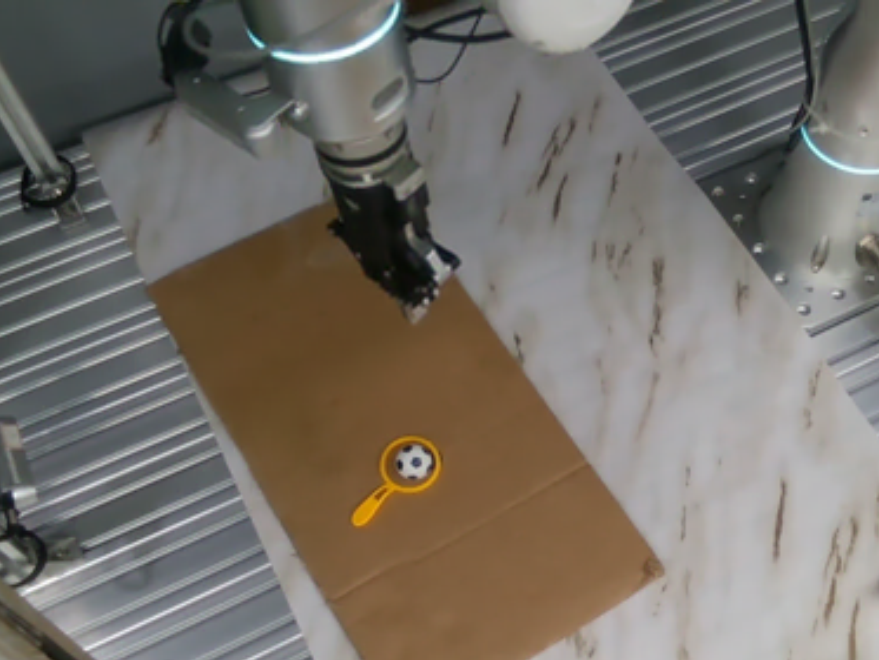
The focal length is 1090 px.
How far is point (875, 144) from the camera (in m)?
1.042
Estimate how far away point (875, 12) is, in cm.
92.3
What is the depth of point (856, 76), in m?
0.986
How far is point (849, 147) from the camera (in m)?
1.053
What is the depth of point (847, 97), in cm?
101.0
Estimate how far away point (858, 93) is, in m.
0.997
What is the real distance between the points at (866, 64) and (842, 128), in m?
0.079
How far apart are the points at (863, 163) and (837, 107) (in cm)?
6.9
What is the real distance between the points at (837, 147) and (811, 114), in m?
0.042
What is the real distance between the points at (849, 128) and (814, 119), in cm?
4.5
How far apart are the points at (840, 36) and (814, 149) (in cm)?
12.6
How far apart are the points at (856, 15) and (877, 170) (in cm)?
17.0
